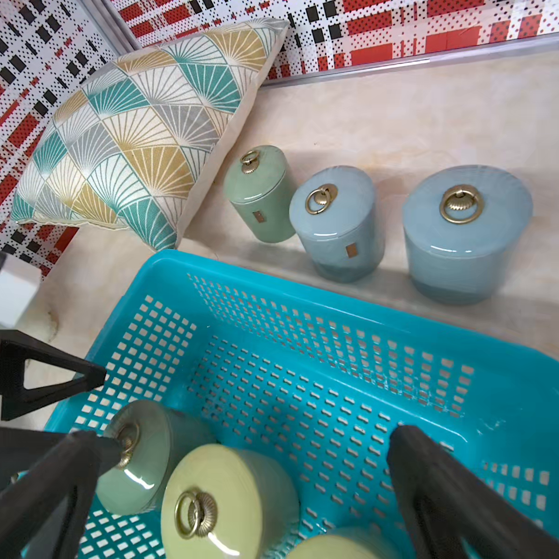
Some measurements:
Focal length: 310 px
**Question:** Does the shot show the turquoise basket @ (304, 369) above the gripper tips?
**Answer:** Yes.

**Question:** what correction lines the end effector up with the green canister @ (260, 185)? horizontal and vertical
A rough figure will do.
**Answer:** You point straight at the green canister @ (260, 185) after moving 20mm to the right and 16mm up.

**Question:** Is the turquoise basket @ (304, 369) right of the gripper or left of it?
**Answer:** To reach the turquoise basket, the hand has to go right.

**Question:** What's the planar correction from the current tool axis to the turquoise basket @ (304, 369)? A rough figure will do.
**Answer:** Aligning the claw with the turquoise basket @ (304, 369) in the tool frame takes 64mm to the right and 134mm down.

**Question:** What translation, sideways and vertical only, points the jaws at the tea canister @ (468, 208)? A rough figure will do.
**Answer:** In the wrist camera view, aligning the jaws with the tea canister @ (468, 208) takes a move of 163mm to the right and 27mm up.

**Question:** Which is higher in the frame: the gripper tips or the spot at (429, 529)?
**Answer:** In the frame, the gripper tips appear higher than the spot at (429, 529).

